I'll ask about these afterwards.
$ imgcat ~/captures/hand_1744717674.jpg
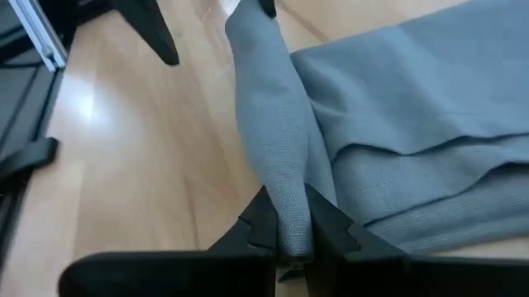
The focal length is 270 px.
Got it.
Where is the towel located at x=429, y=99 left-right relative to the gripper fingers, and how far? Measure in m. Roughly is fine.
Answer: right: 0.06
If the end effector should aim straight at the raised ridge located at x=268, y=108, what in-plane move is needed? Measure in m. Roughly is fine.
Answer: left: 0.01, then up: 0.03
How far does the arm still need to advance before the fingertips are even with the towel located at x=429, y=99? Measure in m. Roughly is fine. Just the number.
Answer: 0.02
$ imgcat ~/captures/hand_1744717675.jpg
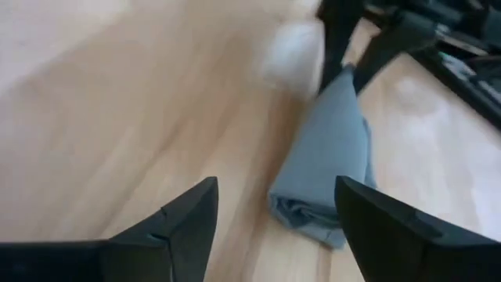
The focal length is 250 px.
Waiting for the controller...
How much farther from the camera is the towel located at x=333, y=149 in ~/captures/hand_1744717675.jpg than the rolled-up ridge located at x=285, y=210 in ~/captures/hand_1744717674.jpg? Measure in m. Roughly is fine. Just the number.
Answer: 0.08
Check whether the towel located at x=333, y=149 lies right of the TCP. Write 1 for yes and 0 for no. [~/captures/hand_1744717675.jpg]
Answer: 1
